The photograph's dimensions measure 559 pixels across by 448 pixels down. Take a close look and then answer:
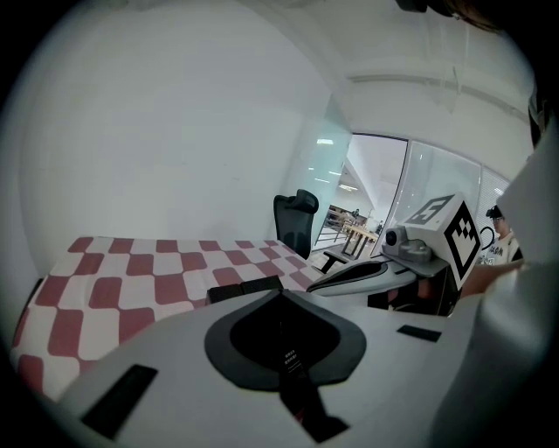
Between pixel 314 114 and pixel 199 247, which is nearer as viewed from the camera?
pixel 199 247

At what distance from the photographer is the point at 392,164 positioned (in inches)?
75.26

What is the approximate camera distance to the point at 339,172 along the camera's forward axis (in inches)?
75.14

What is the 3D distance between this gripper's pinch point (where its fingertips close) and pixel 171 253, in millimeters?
371

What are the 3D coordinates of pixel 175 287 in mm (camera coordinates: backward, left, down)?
(-218, 218, 130)

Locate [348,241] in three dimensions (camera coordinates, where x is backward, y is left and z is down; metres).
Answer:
(-3.245, -1.817, 0.418)

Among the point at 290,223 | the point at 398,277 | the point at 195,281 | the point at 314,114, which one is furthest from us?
the point at 314,114

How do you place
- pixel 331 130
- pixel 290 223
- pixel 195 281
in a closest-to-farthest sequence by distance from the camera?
pixel 195 281
pixel 290 223
pixel 331 130

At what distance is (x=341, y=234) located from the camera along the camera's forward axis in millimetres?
3595

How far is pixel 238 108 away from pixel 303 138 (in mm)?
741

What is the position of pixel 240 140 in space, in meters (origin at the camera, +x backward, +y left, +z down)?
(-0.873, 0.299, -0.641)

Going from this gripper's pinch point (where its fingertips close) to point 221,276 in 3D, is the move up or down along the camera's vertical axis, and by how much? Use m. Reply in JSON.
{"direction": "down", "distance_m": 0.076}

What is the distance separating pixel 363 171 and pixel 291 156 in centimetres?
245.3

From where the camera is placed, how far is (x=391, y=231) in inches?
5.06

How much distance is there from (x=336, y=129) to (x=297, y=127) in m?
0.771

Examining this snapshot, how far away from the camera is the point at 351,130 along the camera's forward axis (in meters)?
1.700

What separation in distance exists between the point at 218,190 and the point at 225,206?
0.149 metres

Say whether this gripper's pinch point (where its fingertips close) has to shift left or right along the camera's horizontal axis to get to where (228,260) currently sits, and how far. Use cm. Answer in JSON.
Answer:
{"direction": "left", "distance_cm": 16.6}

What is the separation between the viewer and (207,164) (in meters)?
0.796

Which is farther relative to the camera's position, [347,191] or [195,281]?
[347,191]

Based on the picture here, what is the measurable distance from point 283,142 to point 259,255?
3.642 feet

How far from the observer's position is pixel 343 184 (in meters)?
3.317

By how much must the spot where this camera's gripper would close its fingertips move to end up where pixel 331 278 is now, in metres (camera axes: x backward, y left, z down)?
(-0.025, -0.049, 0.006)

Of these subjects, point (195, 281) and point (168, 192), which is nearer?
point (195, 281)

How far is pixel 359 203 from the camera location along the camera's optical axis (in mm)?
3239

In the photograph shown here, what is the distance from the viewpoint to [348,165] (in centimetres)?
266.9

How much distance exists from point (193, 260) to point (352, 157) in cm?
308.0
